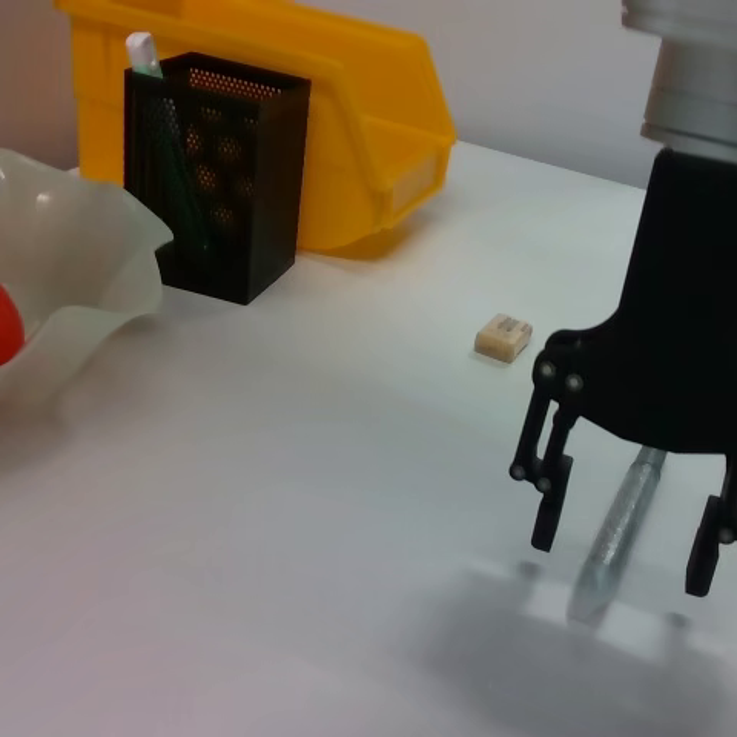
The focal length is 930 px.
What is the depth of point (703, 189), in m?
0.254
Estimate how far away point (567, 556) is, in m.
0.369
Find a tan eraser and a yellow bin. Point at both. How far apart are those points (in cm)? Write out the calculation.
Tan eraser: at (502, 338), depth: about 49.6 cm
Yellow bin: at (387, 99), depth: about 63.9 cm
Offset across the image: about 18.4 cm
Depth offset = 63.9 - 49.6 = 14.3 cm
Total distance = sqrt(offset across the image^2 + depth offset^2) = sqrt(18.4^2 + 14.3^2) = 23.3 cm
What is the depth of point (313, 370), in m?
0.457
